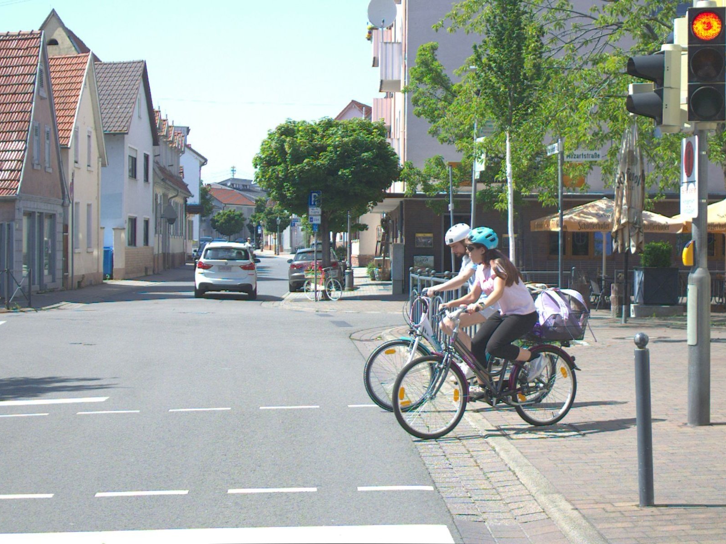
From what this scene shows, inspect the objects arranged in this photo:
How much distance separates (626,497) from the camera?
28.1 feet

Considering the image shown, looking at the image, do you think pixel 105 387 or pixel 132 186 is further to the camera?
pixel 132 186

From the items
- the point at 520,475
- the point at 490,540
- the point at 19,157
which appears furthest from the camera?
the point at 19,157

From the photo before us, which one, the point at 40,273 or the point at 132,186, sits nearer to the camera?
the point at 40,273

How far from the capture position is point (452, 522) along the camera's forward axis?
815 centimetres

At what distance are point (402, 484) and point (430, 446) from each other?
159cm

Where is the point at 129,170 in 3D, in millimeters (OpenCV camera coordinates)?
(-9350, -4027, 62047)

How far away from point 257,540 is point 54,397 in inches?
303

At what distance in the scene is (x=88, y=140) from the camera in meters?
50.7

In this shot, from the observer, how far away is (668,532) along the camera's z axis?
7.57 meters

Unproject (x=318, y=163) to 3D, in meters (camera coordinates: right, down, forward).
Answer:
(-1.20, -2.89, 41.65)

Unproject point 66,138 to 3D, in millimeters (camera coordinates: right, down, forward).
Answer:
(-9008, -4017, 47099)

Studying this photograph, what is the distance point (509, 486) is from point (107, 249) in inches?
1824

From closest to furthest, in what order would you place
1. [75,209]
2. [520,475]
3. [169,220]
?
[520,475]
[75,209]
[169,220]

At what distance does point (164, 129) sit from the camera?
227ft

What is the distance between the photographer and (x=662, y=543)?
7.32 metres

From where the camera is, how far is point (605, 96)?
2673 centimetres

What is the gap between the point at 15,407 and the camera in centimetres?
1399

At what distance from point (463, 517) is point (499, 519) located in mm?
190

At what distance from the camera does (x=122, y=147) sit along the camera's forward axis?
61.9m

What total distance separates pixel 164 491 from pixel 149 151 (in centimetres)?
5674

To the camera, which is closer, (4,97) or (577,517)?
(577,517)

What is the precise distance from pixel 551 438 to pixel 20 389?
7.09 m
